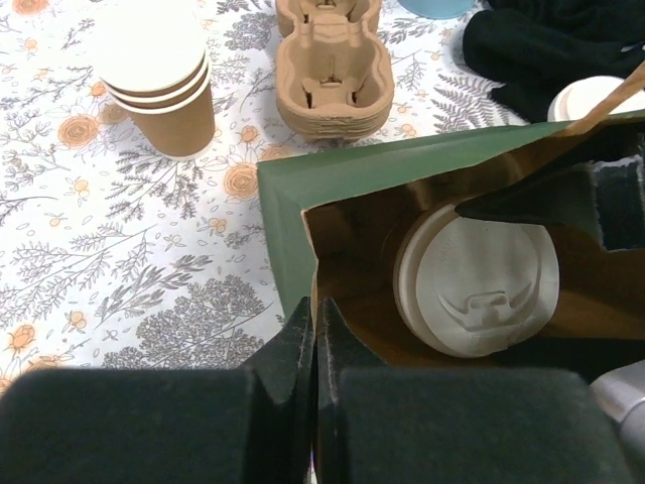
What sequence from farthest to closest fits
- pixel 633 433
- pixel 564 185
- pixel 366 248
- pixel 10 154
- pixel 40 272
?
pixel 10 154
pixel 40 272
pixel 366 248
pixel 564 185
pixel 633 433

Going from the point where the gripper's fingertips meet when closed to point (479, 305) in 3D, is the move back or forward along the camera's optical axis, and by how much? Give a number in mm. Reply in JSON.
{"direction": "forward", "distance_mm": 75}

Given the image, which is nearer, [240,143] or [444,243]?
[444,243]

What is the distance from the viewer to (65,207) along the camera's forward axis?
1.349 feet

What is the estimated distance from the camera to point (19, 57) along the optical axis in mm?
479

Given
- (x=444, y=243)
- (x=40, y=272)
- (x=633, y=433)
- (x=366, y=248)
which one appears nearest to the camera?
(x=633, y=433)

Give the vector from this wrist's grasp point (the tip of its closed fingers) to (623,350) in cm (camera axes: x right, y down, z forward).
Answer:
(13.8, 2.9, 4.5)

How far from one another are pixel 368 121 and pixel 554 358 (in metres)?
0.25

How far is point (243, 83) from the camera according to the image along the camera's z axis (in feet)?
1.56

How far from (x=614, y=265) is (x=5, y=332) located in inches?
17.84

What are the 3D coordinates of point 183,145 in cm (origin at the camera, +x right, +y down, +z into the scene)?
(-13.0, -9.0, 40.6)

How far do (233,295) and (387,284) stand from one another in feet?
0.46

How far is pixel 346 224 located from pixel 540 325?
159 mm

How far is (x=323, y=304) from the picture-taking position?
136 millimetres

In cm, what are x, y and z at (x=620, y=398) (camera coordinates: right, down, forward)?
(5.1, 2.7, 7.3)

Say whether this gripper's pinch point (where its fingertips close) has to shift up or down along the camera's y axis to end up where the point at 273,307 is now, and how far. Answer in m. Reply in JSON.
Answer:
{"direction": "down", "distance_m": 0.037}

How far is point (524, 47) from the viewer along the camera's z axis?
1.448 ft

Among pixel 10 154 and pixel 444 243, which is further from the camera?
pixel 10 154

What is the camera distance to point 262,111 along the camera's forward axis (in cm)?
46.1

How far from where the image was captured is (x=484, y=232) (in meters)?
0.22

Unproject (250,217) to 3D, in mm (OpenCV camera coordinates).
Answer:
(-69, -23, 414)

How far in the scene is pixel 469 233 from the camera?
22.3cm

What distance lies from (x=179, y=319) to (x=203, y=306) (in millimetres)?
22

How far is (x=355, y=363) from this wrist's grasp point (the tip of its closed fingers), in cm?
6.3

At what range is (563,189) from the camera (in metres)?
0.14

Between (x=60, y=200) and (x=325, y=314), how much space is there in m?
0.39

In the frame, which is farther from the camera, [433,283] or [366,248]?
[366,248]
